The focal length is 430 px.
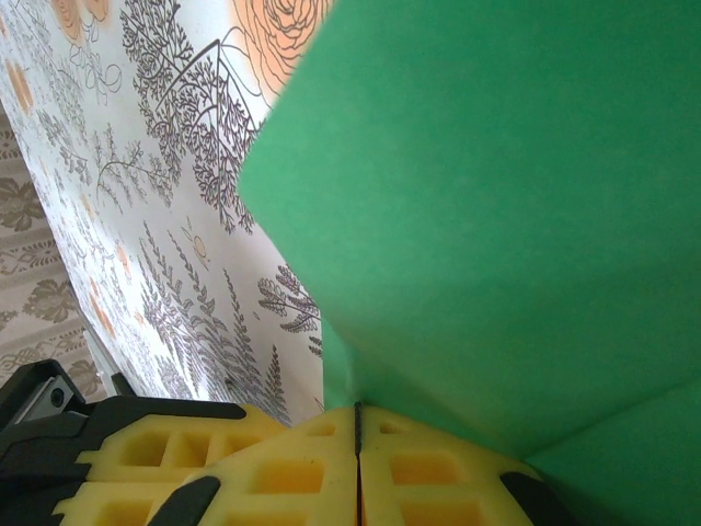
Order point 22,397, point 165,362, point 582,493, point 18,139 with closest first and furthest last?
point 582,493 → point 22,397 → point 165,362 → point 18,139

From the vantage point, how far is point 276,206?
0.284 feet

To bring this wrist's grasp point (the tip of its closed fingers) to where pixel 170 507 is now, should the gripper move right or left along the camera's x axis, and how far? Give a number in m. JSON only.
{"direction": "left", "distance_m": 0.025}

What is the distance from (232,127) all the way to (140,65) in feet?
0.17

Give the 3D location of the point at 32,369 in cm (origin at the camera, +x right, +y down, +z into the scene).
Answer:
(-10.1, 3.4, 13.3)

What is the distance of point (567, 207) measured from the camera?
0.148 feet

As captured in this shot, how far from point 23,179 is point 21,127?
18.0cm

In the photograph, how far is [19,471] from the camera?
0.09m

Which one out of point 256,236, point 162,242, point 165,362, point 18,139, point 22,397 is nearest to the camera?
point 256,236

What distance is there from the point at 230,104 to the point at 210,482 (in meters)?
0.07

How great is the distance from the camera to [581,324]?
0.05 metres

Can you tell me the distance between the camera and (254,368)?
5.49 inches

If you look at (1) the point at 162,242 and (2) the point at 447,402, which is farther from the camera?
(1) the point at 162,242

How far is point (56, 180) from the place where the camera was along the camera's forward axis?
12.91 inches

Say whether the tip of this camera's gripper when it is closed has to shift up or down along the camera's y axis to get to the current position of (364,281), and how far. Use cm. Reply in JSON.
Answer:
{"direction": "up", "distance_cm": 3.3}

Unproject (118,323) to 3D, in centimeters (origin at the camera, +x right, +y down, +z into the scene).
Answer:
(-18.8, 4.9, 33.9)

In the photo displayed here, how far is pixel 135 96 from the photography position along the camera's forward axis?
0.449 ft

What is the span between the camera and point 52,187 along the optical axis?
0.36 m

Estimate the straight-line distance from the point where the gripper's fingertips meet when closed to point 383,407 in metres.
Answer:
0.01

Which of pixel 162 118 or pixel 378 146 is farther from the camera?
pixel 162 118

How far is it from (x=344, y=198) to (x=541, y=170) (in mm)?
32

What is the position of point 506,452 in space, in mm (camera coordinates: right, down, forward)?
(24, 29, 66)

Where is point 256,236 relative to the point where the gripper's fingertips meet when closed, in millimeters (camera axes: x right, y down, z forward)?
(-25, -42, 12)

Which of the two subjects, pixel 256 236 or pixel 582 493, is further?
pixel 256 236

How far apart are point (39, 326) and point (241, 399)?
57.9cm

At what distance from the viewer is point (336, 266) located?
76 millimetres

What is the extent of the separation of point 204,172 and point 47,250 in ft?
1.90
